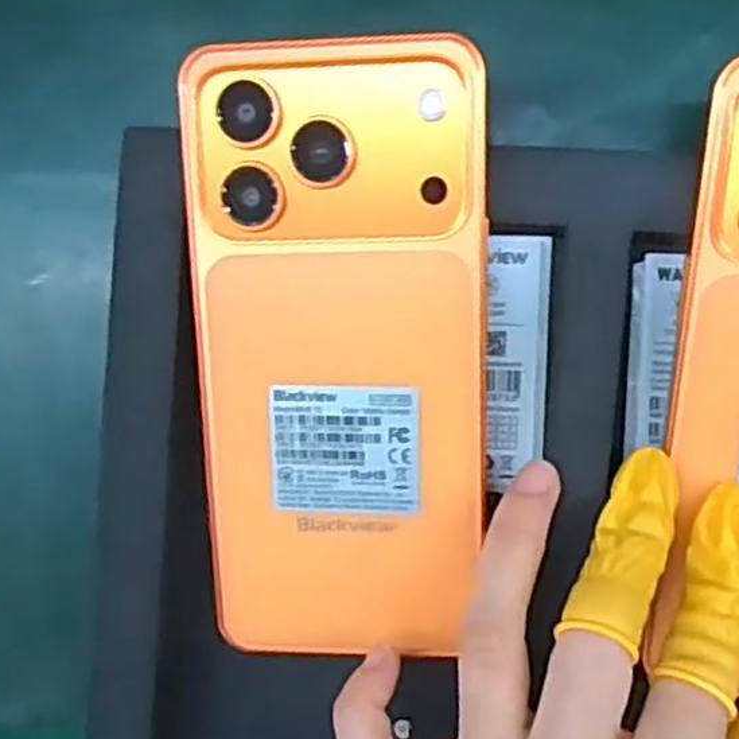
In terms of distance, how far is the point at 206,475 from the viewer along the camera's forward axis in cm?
24.6

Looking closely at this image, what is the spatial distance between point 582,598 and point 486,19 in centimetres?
16.4

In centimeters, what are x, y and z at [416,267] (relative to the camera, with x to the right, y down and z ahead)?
(1.2, -2.6, 22.5)

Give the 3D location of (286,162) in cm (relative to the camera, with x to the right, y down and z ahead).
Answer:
(-2.1, -5.2, 22.2)

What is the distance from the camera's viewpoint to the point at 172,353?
24.1 centimetres

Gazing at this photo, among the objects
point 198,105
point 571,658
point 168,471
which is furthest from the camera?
point 168,471

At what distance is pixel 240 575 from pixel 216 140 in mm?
119

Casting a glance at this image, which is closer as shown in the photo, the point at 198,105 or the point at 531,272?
the point at 198,105

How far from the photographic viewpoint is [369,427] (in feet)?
0.776

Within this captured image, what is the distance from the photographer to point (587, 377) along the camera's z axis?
0.229 m

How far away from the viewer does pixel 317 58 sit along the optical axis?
216 millimetres

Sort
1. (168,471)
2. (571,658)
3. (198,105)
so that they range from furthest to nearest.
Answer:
(168,471)
(198,105)
(571,658)

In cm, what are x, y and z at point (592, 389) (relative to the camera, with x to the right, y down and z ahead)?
(5.8, 0.5, 22.9)

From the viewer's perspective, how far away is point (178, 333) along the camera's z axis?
24.1cm

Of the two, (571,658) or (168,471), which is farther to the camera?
(168,471)

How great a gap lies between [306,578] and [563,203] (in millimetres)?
123

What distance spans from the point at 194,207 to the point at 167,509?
8.2cm

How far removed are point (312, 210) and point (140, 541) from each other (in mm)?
103

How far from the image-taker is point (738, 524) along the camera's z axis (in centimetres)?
21.7

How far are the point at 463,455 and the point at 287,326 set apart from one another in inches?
2.27

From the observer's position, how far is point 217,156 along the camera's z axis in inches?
8.79

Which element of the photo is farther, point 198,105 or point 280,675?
point 280,675

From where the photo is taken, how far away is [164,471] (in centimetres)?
24.4
